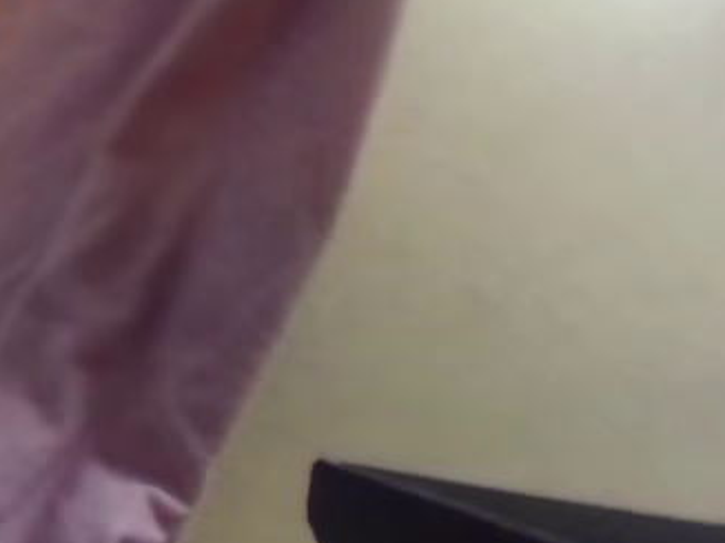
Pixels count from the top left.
(1) I want to know how far the spot at (89,284) is from the camera. In centimeters, please.
Solution: ~20.5 centimeters
(2) I want to know how far the spot at (712,69) is from the camera. In centimeters, please.
Solution: ~25.4 centimeters
(3) I want to know how far the spot at (442,382) is from the camera. In centimeters, please.
Solution: ~19.7 centimeters
(4) I want to know how far the spot at (187,455) is from the camera. In centimeters, please.
Solution: ~18.6 centimeters
(5) I want to know how far the spot at (375,453) is from the camera. In centimeters, please.
Solution: ~18.7 centimeters
